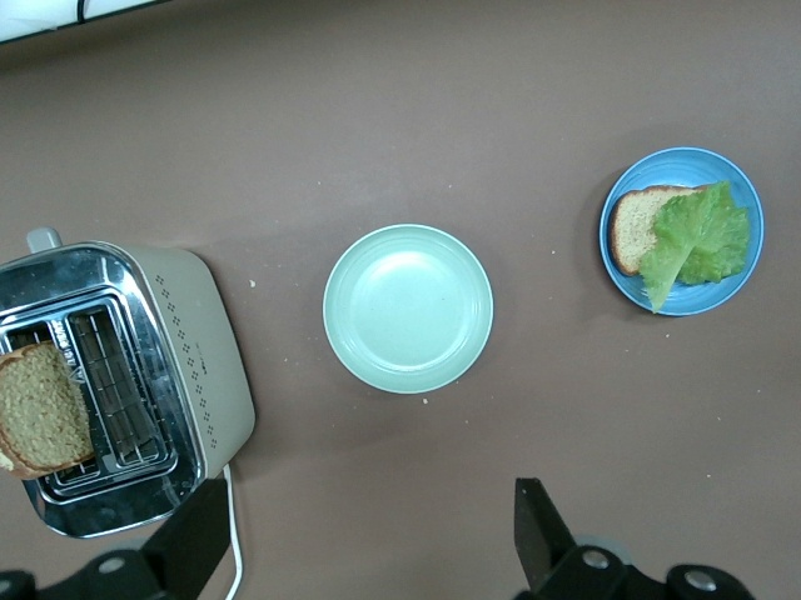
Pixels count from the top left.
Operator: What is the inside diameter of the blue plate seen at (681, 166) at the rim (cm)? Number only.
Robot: 17.8
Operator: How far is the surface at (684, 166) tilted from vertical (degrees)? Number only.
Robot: 74
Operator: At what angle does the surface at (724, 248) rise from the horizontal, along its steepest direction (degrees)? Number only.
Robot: 18
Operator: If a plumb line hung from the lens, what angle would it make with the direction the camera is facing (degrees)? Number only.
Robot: 4
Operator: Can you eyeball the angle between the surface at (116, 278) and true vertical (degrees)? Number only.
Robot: 79
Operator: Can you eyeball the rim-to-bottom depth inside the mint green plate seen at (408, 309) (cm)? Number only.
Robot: 1.5
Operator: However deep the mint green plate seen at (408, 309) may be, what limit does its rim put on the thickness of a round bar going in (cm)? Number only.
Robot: 18.4
